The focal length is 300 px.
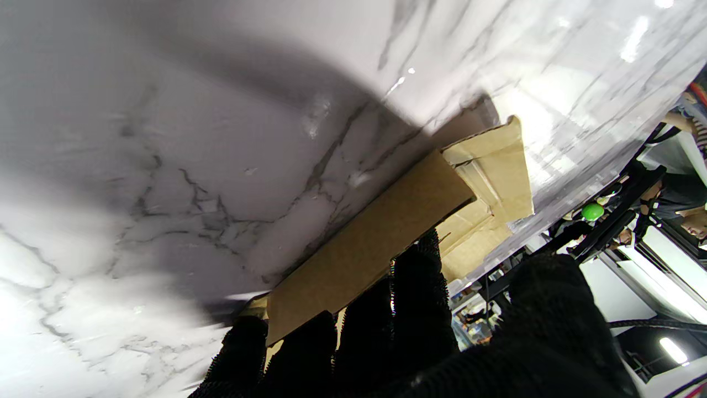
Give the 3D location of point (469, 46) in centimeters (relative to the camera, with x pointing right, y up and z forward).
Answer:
(3.5, 4.5, 8.6)

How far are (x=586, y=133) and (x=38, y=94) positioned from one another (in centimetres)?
30.2

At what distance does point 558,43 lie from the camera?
0.361ft

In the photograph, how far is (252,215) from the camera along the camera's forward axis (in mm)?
95

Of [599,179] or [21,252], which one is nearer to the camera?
[21,252]

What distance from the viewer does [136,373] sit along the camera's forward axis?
5.64 inches

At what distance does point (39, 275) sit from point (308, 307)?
0.073 m

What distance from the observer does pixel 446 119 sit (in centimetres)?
11.0

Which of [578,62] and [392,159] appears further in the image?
[578,62]

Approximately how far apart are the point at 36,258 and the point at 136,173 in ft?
0.103

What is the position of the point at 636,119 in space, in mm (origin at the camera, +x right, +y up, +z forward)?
(287, 83, 295)

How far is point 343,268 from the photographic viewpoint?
106mm

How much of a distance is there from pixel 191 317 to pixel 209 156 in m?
0.089

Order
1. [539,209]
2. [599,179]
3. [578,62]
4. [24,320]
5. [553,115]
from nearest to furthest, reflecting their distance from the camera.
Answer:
1. [24,320]
2. [578,62]
3. [553,115]
4. [539,209]
5. [599,179]

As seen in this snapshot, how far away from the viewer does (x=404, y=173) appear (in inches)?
4.42

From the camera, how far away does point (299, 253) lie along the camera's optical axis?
119mm

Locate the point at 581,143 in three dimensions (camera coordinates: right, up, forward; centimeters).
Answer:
(19.4, 4.9, 24.8)

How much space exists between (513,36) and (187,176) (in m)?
0.103

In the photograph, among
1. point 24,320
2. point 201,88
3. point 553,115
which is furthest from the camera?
point 553,115

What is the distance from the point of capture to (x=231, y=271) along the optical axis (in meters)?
0.114

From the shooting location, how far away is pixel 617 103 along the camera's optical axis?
21.3 centimetres

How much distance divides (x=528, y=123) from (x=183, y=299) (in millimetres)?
178

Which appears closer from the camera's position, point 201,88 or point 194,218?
point 201,88
